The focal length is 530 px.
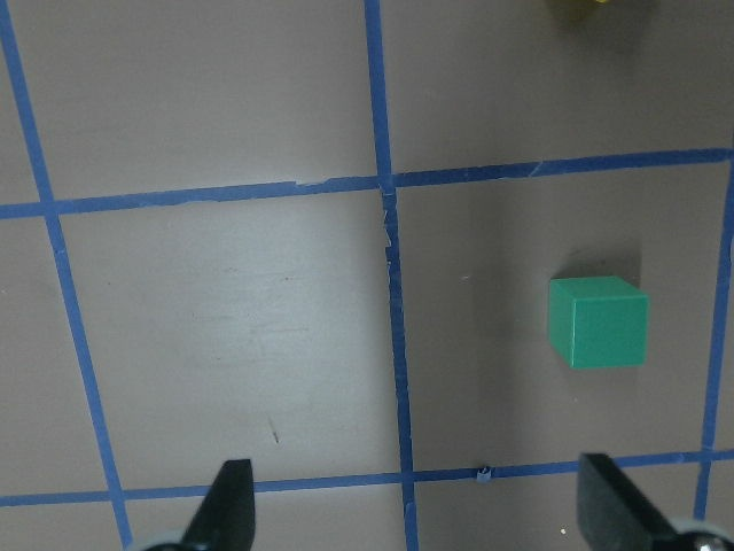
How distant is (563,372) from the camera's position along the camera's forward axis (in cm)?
40.7

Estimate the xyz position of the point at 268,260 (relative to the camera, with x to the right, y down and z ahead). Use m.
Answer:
(-0.073, -0.013, 0.385)

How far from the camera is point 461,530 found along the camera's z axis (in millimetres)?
445

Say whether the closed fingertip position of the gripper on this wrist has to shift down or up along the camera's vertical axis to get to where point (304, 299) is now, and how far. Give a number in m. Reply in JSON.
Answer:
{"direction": "up", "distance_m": 0.042}

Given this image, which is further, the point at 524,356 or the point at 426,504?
the point at 426,504

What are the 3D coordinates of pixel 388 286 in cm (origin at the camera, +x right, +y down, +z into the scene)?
(1.3, 0.6, 39.0)

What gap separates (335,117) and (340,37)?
0.165 feet

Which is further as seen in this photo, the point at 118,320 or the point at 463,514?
the point at 463,514

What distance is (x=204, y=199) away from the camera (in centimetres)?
37.4

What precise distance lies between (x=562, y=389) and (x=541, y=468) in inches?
2.80

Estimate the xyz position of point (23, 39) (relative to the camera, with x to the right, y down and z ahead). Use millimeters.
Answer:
(-228, -156, 347)

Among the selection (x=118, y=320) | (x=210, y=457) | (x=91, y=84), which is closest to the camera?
(x=91, y=84)

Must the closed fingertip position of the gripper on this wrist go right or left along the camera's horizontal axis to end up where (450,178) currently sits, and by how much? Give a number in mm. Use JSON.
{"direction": "right", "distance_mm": 43}

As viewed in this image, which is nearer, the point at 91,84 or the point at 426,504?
the point at 91,84

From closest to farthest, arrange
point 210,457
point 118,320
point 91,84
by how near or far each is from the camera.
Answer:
point 91,84 → point 118,320 → point 210,457

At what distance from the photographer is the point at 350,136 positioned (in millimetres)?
362

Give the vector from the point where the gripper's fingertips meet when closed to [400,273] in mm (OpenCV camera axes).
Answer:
(10, -60, 228)

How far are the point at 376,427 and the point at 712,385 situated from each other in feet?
0.86

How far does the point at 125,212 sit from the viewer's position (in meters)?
0.38

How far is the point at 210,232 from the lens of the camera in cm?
38.0

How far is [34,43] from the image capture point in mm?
348

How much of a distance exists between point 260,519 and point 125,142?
31.4 cm

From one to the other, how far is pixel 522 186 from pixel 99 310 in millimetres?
321

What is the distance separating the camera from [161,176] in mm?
370

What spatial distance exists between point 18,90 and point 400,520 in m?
0.43

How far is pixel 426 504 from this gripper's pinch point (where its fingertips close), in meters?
0.31

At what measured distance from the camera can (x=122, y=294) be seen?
39.3cm
